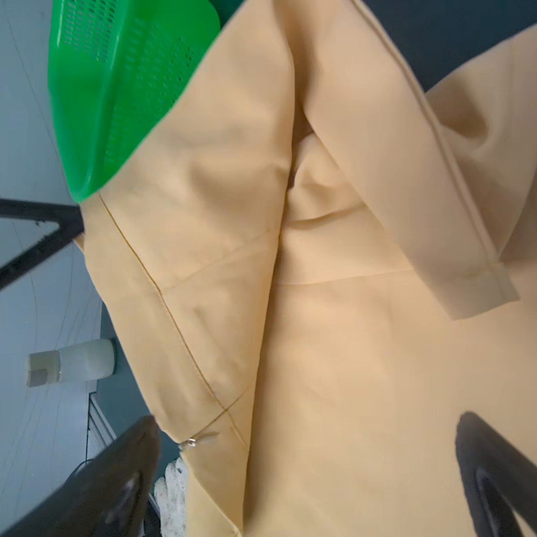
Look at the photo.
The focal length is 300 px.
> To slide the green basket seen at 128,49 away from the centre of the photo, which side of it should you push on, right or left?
right
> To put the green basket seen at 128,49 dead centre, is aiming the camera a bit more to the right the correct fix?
no
